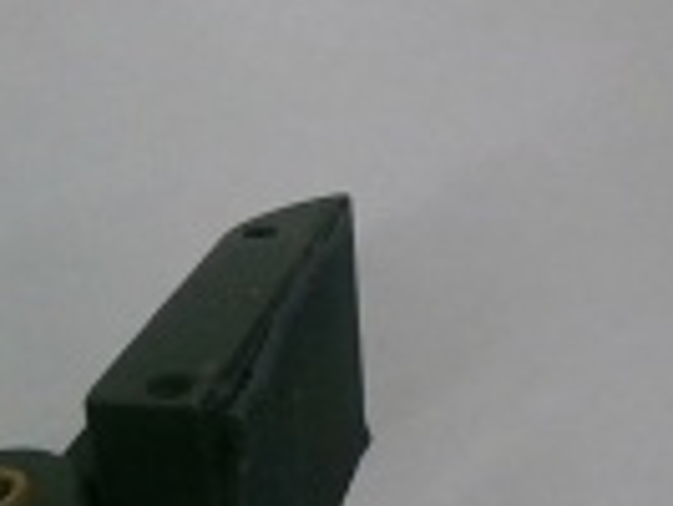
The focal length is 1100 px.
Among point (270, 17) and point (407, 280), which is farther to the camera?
point (270, 17)

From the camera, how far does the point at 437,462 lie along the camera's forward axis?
0.587 ft

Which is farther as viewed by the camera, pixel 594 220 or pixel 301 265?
pixel 594 220

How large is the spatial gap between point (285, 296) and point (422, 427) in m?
0.098

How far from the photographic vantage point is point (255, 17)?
215 millimetres

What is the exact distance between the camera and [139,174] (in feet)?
0.639

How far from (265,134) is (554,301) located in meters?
0.060

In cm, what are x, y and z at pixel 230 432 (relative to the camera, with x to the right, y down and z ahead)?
(-0.6, 1.2, 7.4)

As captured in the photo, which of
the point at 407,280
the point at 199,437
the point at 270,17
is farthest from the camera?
the point at 270,17

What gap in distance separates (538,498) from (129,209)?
82 mm

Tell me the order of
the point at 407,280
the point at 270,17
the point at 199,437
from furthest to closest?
the point at 270,17
the point at 407,280
the point at 199,437

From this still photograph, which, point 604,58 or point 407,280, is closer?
point 407,280

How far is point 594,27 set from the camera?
231mm

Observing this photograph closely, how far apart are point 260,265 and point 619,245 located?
0.127 m

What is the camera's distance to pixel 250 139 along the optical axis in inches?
7.95

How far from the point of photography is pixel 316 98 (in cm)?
20.9

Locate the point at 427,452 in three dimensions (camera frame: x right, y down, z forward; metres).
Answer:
(0.015, 0.032, 0.180)

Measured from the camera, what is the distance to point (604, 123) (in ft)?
0.718

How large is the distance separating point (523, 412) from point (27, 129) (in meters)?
0.095

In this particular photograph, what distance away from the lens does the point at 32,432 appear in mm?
171

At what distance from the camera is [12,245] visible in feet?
0.606

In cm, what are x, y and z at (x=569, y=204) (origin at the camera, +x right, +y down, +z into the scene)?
(4.5, -0.9, 20.8)
